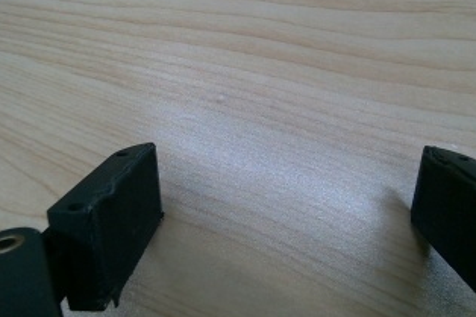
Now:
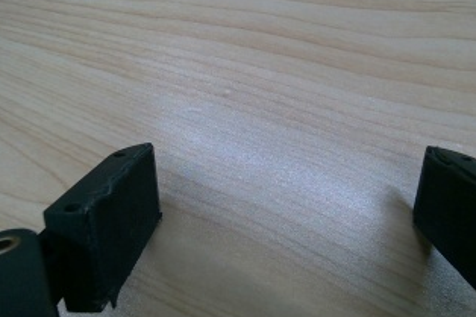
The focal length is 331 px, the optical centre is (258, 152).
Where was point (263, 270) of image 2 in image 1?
[261, 278]
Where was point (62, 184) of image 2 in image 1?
[55, 196]
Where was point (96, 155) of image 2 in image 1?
[89, 165]
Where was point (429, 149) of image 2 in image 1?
[427, 149]
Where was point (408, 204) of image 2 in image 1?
[406, 205]
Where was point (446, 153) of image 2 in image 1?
[444, 153]
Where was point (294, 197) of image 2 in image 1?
[291, 203]
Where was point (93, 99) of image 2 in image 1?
[85, 108]
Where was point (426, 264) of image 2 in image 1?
[425, 267]
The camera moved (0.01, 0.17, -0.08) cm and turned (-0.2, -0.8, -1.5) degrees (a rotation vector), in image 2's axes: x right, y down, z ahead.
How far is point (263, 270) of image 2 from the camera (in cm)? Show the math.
In image 1: (261, 278)
Lens distortion: small
Without the rotation = (261, 278) rotated by (0.2, 0.8, 1.5) degrees = (262, 277)
Disparity in y = 277 − 270 = 7 px, too small to triangulate
Depth by eye ≈ 9.4 cm
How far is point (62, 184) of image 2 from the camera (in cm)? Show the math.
In image 1: (55, 196)
Lens distortion: small
Without the rotation = (55, 196) rotated by (0.2, 0.8, 1.5) degrees = (60, 189)
Disparity in y = 189 − 184 = 5 px, too small to triangulate
Depth by eye ≈ 10.6 cm
